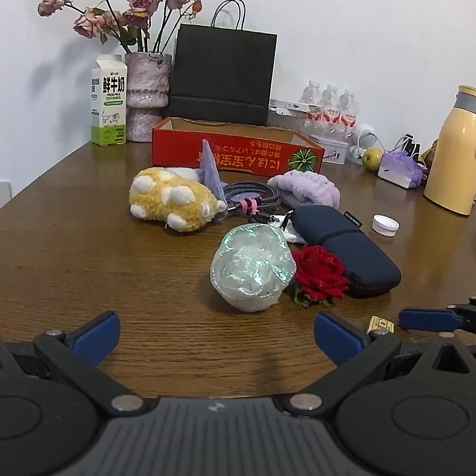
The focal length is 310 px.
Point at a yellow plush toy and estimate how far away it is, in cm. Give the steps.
Position in the image: (161, 195)
Edge pixels: (169, 226), (185, 178)
Size in pixels = sqrt((185 - 169)^2 + (226 - 178)^2) = 51 px
Physical size ≈ 5.4 cm
Depth = focal length * physical size / size in pixels = 310 * 5.4 / 51 = 32.8 cm
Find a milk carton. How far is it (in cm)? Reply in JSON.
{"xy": [108, 78], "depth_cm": 62.1}
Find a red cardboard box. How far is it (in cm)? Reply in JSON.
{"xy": [267, 151], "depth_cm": 54.2}
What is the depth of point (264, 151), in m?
0.540
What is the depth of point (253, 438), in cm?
4.8
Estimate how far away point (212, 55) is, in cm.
66.6
